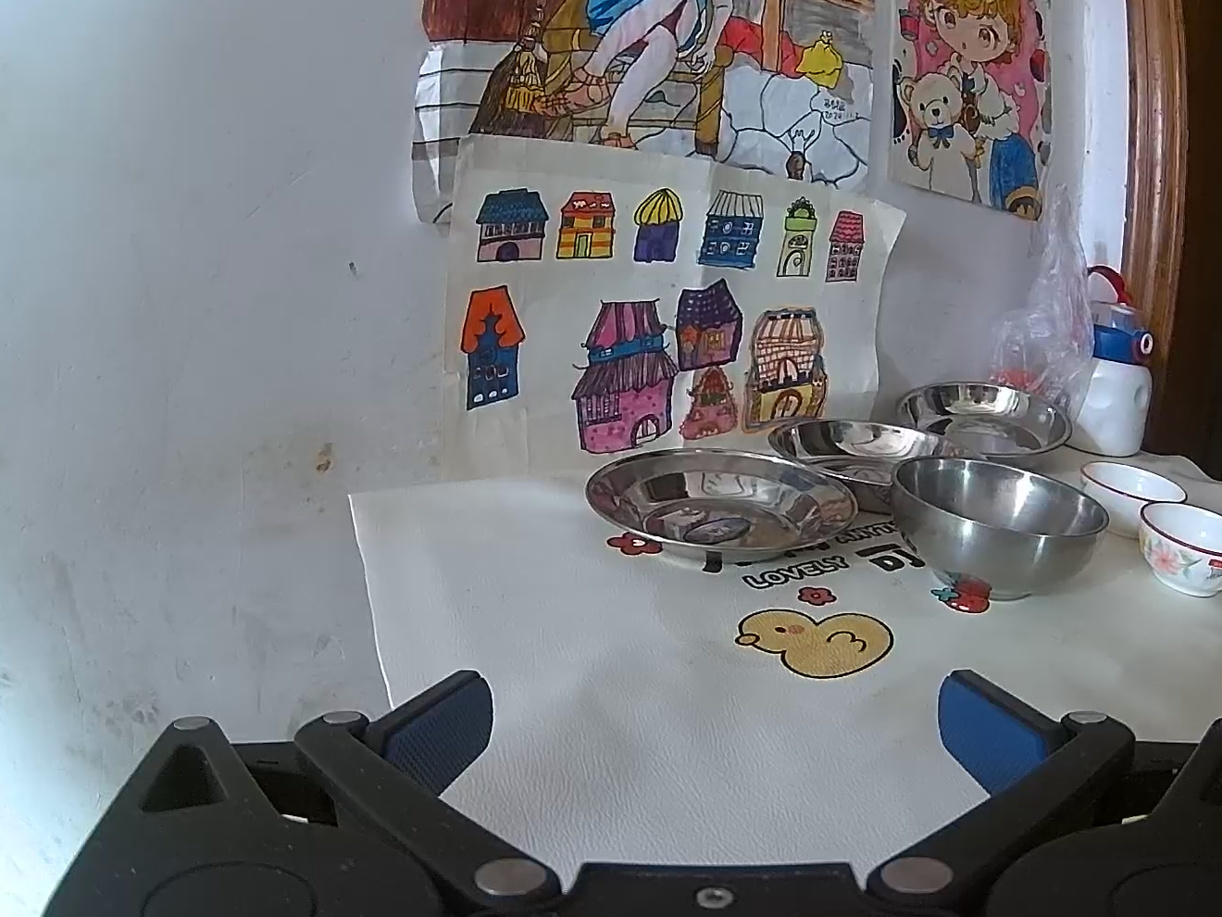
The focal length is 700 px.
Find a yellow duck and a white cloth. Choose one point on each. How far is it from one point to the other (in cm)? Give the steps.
Yellow duck: at (815, 642), depth ≈ 31.0 cm
White cloth: at (708, 753), depth ≈ 23.6 cm
Gap across the image ≈ 5.5 cm
Depth gap = 31.0 - 23.6 = 7.4 cm
Distance = √(gap across the image² + depth gap²) = √(5.5² + 7.4²) = 9.2 cm
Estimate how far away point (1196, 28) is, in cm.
52.7
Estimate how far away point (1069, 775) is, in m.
0.07
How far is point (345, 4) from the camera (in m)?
0.30
